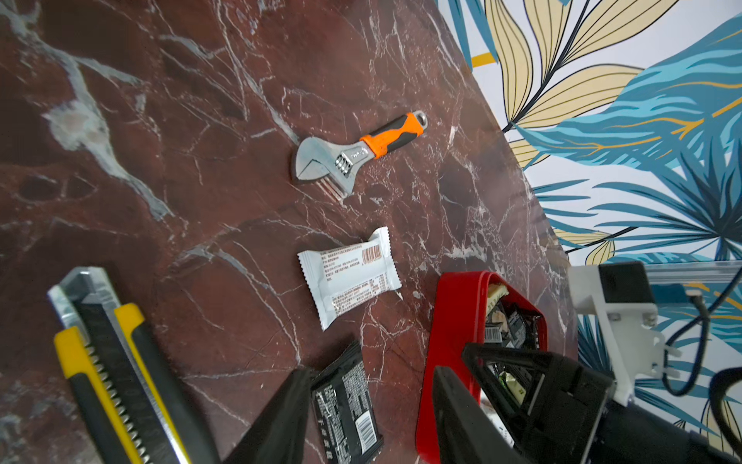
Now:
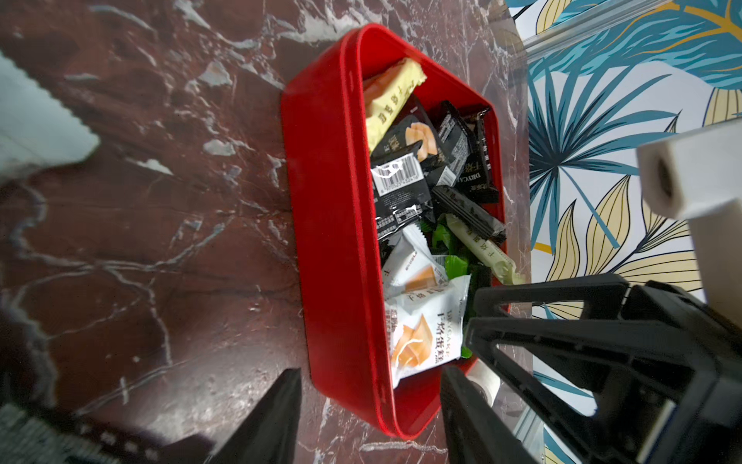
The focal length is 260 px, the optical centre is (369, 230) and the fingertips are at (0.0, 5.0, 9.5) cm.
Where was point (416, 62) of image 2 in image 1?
[505, 285]
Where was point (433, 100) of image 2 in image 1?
[507, 300]
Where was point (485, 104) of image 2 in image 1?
[538, 313]
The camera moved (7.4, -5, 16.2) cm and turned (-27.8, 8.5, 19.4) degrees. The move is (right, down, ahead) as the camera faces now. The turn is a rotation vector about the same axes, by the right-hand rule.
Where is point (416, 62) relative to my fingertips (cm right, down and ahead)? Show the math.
Same point in image 1: (505, 285)
Lens distortion: small, but non-square pixels can throw off triangulation
Estimated depth: about 14.8 cm
Right of the camera: about 2.7 cm
Down from the camera: about -9.0 cm
Offset = (right, down, depth) - fingertips = (2.7, -9.0, 14.8) - (0.0, 5.0, 9.5) = (2.7, -14.0, 5.3) cm
Between the fingers? no
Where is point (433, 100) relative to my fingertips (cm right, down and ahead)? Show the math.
Same point in image 1: (507, 300)
Lens distortion: small, but non-square pixels can throw off triangulation
Estimated depth: about 20.8 cm
Right of the camera: about 5.1 cm
Down from the camera: about -9.7 cm
Offset = (right, down, depth) - fingertips = (5.1, -9.7, 20.8) - (0.0, 5.0, 9.5) = (5.1, -14.7, 11.3) cm
Between the fingers? no
